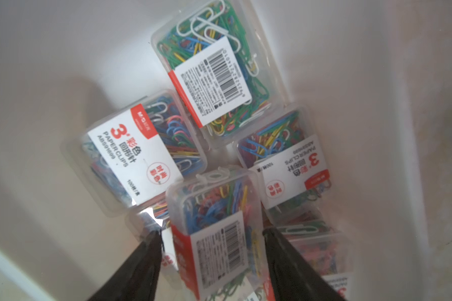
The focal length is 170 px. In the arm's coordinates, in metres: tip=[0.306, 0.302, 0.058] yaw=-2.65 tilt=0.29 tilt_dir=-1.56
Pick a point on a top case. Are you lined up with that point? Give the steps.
Top case: pixel (217, 208)
Going straight down, the gripper lands at: (213, 244)
Error right in the image ≈ 0.002 m
Error up in the image ≈ 0.022 m
Image right, in the arm's axes = (cos(yaw), sin(yaw)) = (cos(-2.65), sin(-2.65)) = (-0.882, -0.472)
Image up, in the arm's axes = (-sin(yaw), cos(yaw)) = (0.472, -0.882)
Move = error right × image right + error up × image up = 0.002 × (-0.882, -0.472) + 0.022 × (0.472, -0.882) = (0.009, -0.020) m
Target = tip + move = (0.306, 0.302) + (0.009, -0.020) = (0.315, 0.282) m
Length of the move = √(0.009² + (-0.020)²) = 0.022 m
Lined up (within 0.02 m)? 0.022 ≥ 0.02, so no
